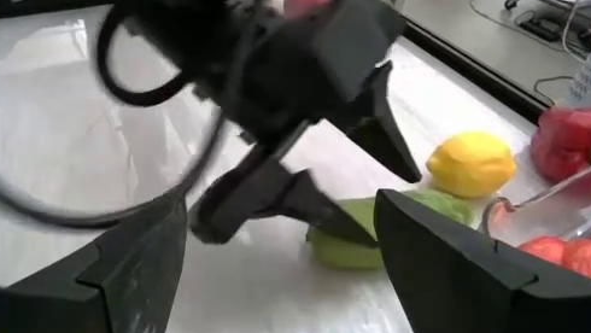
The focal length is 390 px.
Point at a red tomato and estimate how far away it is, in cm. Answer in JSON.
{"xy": [546, 246], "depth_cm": 22.5}
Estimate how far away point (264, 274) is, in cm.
27.3
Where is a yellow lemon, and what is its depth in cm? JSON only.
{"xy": [472, 164], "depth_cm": 30.8}
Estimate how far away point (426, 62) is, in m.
0.497
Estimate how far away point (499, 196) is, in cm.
32.7
